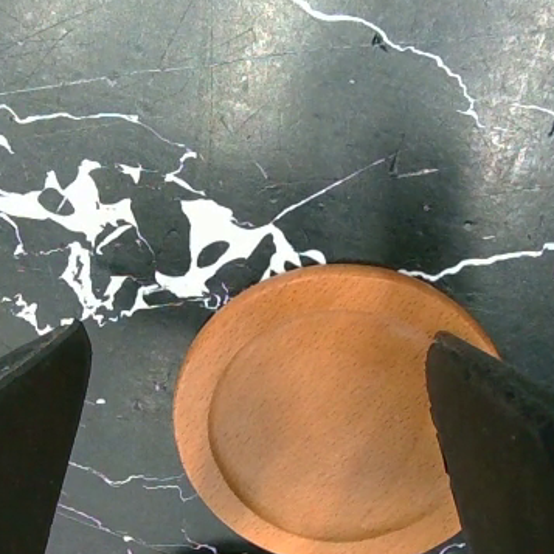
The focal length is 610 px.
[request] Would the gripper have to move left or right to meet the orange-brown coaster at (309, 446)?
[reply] right
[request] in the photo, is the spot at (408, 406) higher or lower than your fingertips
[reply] lower
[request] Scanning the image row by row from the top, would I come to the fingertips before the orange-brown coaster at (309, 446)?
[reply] yes
